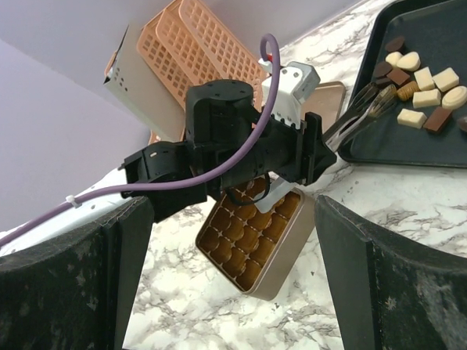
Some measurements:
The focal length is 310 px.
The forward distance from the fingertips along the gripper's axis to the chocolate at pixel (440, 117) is 24.4 cm.
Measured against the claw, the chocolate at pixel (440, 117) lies right.
